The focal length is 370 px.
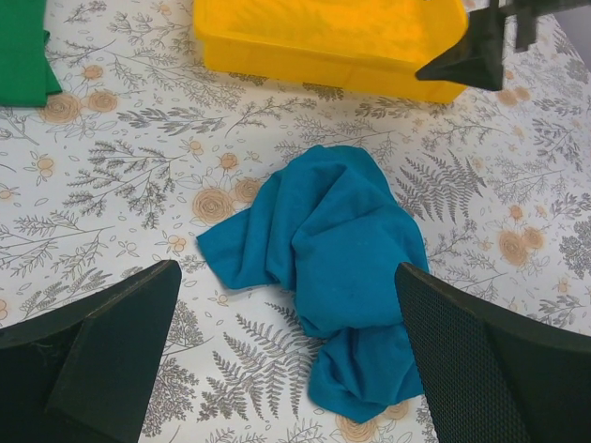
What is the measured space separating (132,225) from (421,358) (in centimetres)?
28.9

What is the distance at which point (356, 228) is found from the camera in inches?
12.56

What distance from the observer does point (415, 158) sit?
0.469 metres

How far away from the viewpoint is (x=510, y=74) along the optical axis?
606 millimetres

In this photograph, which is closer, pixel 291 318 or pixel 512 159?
pixel 291 318

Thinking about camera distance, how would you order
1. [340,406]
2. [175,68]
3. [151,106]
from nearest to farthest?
[340,406] → [151,106] → [175,68]

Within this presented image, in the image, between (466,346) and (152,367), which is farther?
(152,367)

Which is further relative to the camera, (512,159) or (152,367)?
(512,159)

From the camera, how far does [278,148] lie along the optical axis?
0.414m

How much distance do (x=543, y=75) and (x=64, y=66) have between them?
718 millimetres

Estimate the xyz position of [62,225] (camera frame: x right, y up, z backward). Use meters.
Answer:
(-0.205, -0.004, -0.316)

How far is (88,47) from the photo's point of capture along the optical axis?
39.6cm

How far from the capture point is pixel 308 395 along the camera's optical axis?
31.9 cm

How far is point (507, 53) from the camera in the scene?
62.8 centimetres

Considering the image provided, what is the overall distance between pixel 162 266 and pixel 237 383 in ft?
0.690

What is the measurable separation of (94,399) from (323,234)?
250 millimetres

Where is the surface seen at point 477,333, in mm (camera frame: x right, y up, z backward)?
(42, -26, -85)

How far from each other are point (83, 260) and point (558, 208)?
58.4 cm

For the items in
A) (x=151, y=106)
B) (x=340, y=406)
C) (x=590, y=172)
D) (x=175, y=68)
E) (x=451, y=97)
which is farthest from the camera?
(x=590, y=172)

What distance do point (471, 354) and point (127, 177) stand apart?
0.341 metres

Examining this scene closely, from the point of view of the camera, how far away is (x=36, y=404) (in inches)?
2.59

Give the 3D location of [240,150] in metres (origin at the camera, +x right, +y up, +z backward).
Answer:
(-0.060, 0.077, -0.399)

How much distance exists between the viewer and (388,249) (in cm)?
30.9
